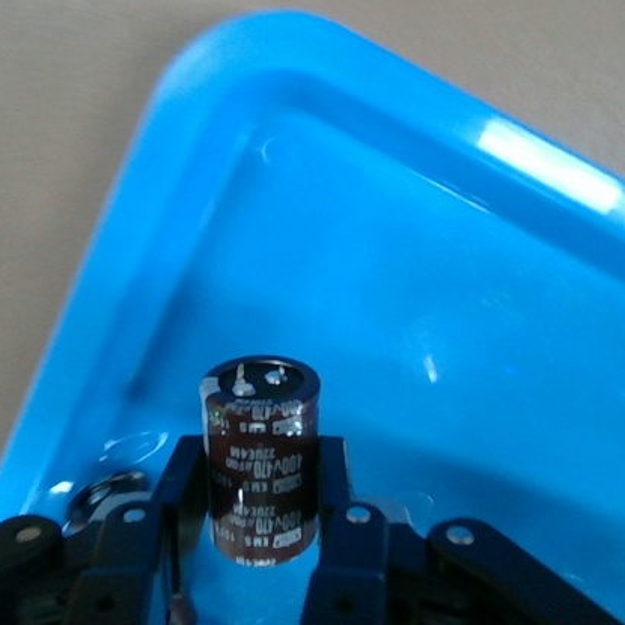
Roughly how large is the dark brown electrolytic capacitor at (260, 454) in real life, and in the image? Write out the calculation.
Real span ≈ 5.2 cm
Opposite edges: (260, 356), (260, 565)
Span in pixels = 565 - 356 = 209 px
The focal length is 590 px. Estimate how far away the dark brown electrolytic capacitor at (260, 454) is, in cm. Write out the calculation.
Depth = focal length * real span / span in pixels = 590 * 5.2 / 209 = 14.7 cm
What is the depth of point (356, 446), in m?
0.210
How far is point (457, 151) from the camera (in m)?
0.159
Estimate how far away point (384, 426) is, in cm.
20.8
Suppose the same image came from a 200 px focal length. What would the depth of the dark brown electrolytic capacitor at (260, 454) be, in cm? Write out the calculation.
Depth = focal length * real span / span in pixels = 200 * 5.2 / 209 = 5.0 cm
